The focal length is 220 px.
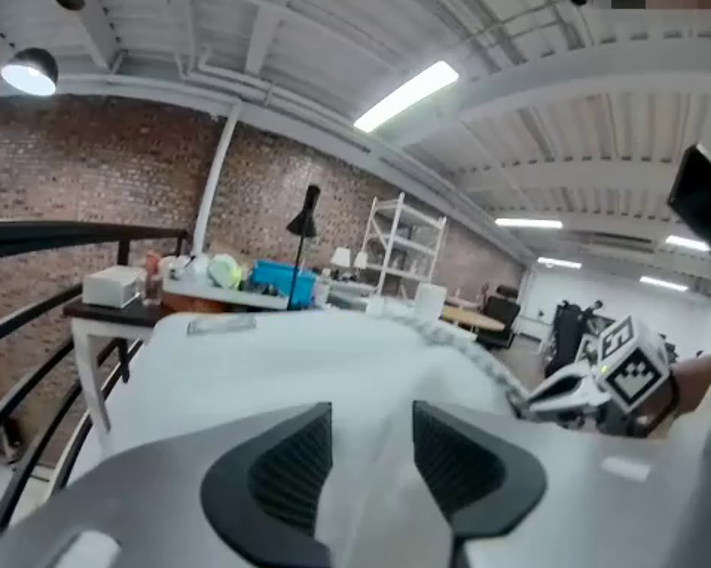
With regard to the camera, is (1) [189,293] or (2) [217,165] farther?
(2) [217,165]

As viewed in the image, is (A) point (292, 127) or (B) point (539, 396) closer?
(B) point (539, 396)

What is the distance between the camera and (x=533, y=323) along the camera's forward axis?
4.723 metres

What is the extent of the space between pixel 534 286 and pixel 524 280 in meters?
0.436

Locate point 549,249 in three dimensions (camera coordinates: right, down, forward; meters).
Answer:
(4.792, -0.919, 4.485)

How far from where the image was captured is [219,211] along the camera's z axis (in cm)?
238.5

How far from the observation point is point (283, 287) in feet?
3.397

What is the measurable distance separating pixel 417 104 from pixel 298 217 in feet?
8.065

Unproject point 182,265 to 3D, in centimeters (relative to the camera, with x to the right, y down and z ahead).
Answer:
(-53.3, -6.1, 60.3)

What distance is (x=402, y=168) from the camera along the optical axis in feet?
10.896

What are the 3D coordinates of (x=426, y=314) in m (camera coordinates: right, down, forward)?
(0.370, 0.159, 1.136)

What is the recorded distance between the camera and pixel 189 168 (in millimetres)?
2124

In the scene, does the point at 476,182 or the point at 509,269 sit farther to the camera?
the point at 509,269

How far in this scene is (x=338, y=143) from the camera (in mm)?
2866

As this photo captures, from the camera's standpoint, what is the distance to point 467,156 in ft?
9.700

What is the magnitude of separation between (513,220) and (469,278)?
174.1cm

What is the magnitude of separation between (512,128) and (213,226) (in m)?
3.690

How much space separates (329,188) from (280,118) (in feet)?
3.665

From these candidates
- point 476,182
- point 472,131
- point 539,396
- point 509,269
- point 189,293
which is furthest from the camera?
point 509,269

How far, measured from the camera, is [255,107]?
2.268 m

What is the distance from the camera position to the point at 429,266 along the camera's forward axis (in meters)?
3.718

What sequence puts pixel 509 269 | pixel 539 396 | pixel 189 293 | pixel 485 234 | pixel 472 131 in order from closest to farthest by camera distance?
pixel 539 396, pixel 189 293, pixel 472 131, pixel 485 234, pixel 509 269

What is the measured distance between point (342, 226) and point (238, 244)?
1414mm
